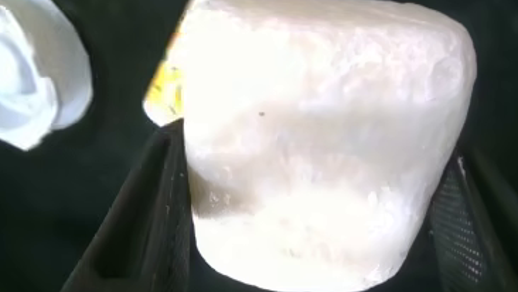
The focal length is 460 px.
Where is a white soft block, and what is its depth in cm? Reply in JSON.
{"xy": [329, 78], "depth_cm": 9.5}
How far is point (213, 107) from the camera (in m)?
0.10
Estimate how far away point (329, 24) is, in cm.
9.4
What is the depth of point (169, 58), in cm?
22.0
